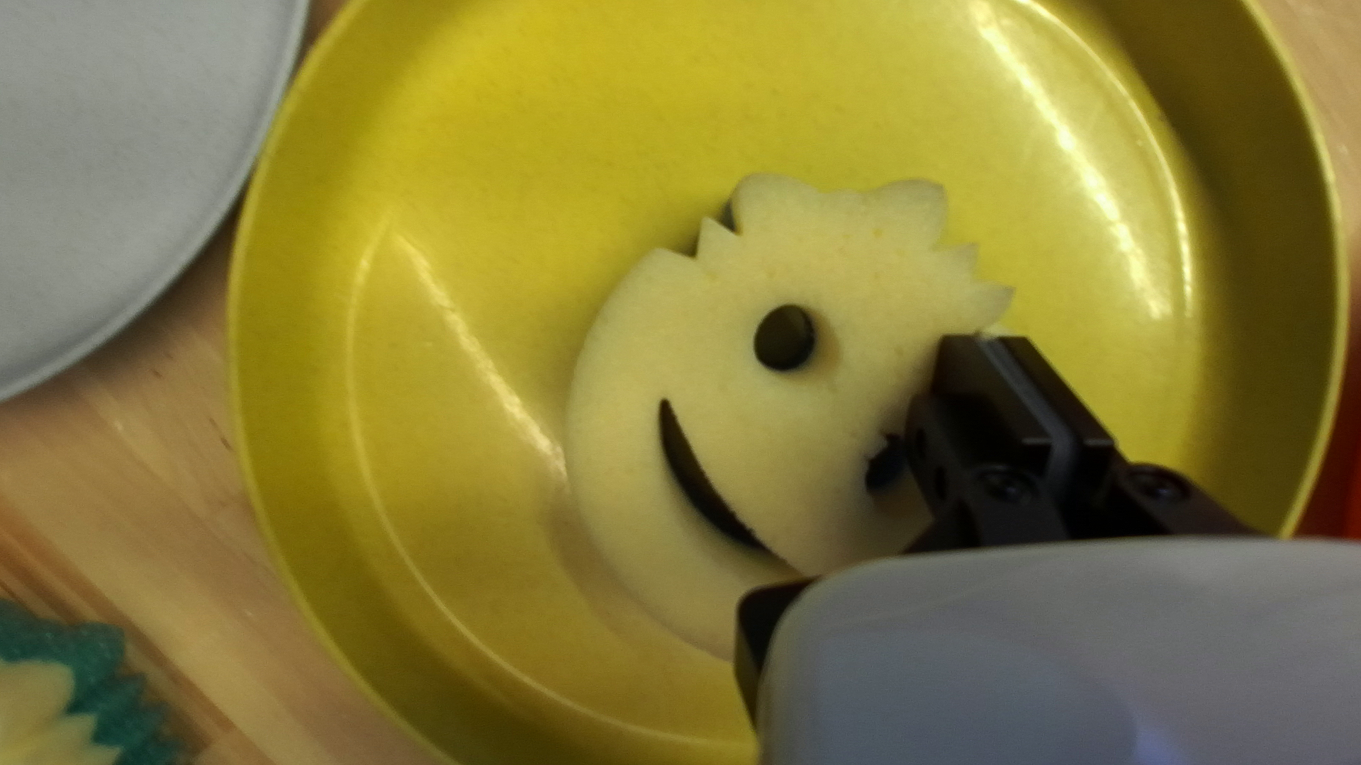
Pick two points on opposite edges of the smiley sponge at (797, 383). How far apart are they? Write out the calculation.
Real size: about 9.9 cm
Opposite edges: (594, 543), (973, 245)
Size in pixels = sqrt((973 - 594)^2 + (543 - 245)^2) = 482 px
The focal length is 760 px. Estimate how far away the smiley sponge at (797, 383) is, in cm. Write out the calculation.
Depth = focal length * real size / size in pixels = 760 * 9.9 / 482 = 15.6 cm
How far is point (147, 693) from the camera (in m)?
0.21
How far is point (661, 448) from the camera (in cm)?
16.0
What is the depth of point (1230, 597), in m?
0.07
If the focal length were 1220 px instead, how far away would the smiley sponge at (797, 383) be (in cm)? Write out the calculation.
Depth = focal length * real size / size in pixels = 1220 * 9.9 / 482 = 25.1 cm
